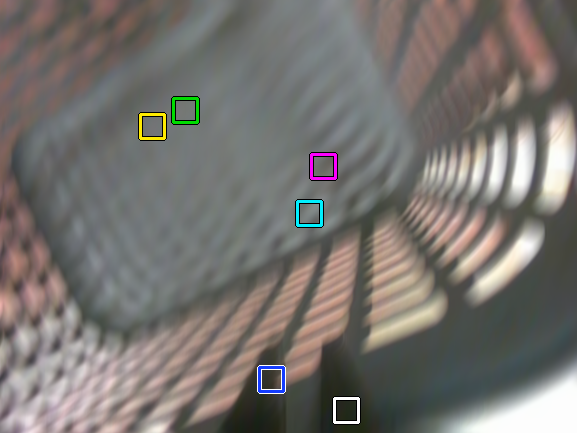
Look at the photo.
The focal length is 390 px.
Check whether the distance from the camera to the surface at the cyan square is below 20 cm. no
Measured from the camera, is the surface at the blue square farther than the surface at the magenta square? no
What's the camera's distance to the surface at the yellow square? 36.7 cm
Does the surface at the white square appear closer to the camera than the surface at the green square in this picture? yes
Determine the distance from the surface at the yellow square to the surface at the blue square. 33.8 cm
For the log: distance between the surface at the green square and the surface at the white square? 33.9 cm
